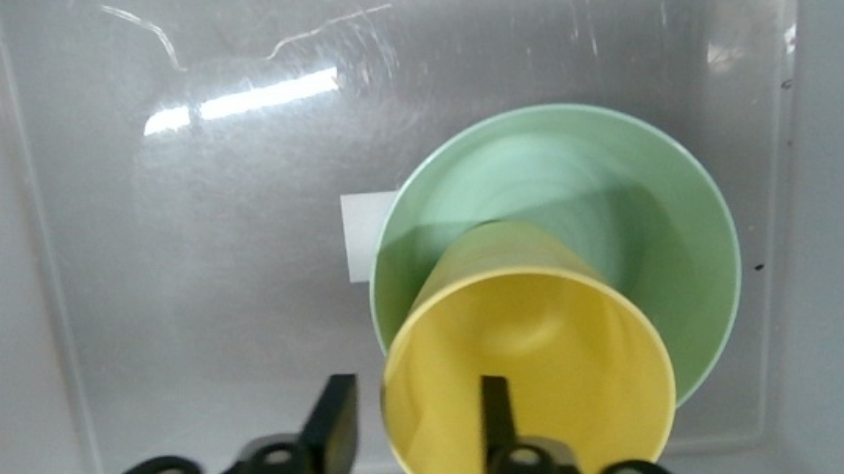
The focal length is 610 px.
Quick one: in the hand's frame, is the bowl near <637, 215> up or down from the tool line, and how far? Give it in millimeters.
52 millimeters up
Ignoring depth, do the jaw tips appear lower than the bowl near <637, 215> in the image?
yes
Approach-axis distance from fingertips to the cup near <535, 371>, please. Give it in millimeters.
61 millimeters
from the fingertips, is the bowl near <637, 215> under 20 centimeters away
yes
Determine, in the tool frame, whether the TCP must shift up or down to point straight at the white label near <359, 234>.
up
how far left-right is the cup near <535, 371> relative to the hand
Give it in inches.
1.6 inches right
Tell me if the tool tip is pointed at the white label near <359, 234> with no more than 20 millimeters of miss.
no
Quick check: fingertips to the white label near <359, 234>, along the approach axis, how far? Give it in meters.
0.074 meters
